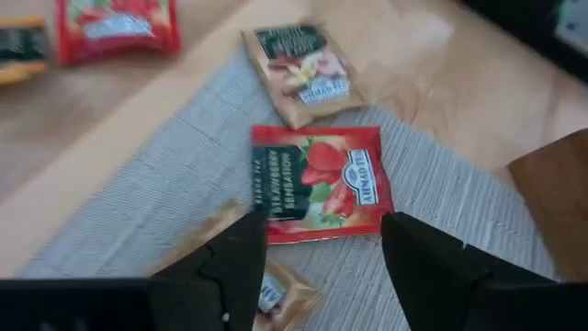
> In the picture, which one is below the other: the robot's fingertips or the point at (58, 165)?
In the picture, the robot's fingertips are below the point at (58, 165).
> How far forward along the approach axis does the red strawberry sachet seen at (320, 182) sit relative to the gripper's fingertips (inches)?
1.9 in ahead.
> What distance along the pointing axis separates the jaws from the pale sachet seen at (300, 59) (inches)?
About 4.2 in, forward only.
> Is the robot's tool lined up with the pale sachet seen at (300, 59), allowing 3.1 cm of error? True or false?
false
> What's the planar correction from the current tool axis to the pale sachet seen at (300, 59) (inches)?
Go 0.3 in to the left and 2.1 in up.
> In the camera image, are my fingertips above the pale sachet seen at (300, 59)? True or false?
False.
